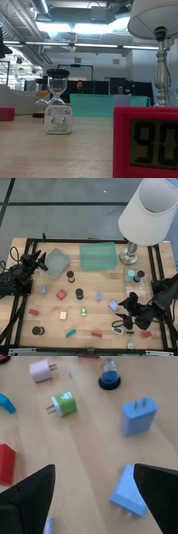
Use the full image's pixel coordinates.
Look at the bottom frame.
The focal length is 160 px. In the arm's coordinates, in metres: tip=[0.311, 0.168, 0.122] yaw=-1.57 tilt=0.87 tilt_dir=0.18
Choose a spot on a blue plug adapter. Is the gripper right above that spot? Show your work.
Blue plug adapter: pixel (127, 492)
Where the gripper would land: (108, 502)
Error right in the picture ≈ 0.027 m
Error up in the picture ≈ 0.007 m
Picture right, in the arm's axes = (cos(yaw), sin(yaw)) = (cos(-1.57), sin(-1.57)) = (0.001, -1.000)
Picture up, in the arm's axes = (-sin(yaw), cos(yaw)) = (1.000, 0.001)
Move = error right * picture right + error up * picture up = 0.027 * (0.001, -1.000) + 0.007 * (1.000, 0.001) = (0.007, -0.027) m
Goal = tip + move = (0.311, 0.168) + (0.007, -0.027) = (0.318, 0.141) m
Distance to move = sqrt(0.007^2 + (-0.027)^2) = 0.028 m
Lined up (within 0.02 m)? 0.028 >= 0.02, so no
